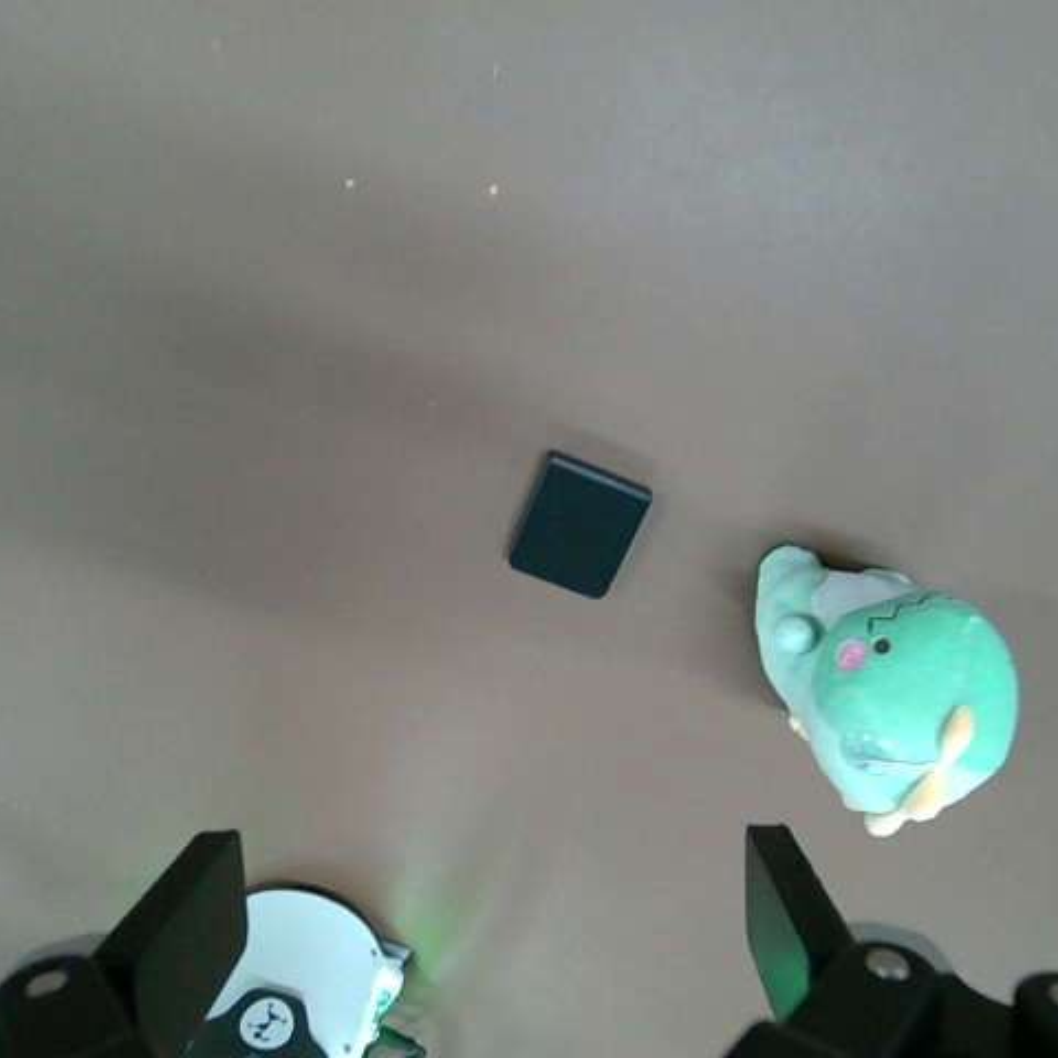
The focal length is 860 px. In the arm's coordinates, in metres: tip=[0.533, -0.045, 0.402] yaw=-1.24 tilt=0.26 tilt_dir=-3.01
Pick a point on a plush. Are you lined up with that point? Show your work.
Plush: at (891, 673)
Going straight down, the gripper lands at: (560, 393)
Offset right in the image: about 0.169 m
Offset up in the image: about -0.107 m
Image right, in the arm's axes = (cos(yaw), sin(yaw)) = (cos(-1.24), sin(-1.24)) = (0.325, -0.946)
Image up, in the arm's axes = (-sin(yaw), cos(yaw)) = (0.946, 0.325)
Move = offset right * image right + offset up * image up = 0.169 * (0.325, -0.946) + (-0.107) * (0.946, 0.325) = (-0.046, -0.195) m
Target = tip + move = (0.533, -0.045) + (-0.046, -0.195) = (0.487, -0.240) m
Distance to move = sqrt((-0.046)^2 + (-0.195)^2) = 0.200 m
Lined up (within 0.02 m)? 0.200 >= 0.02, so no
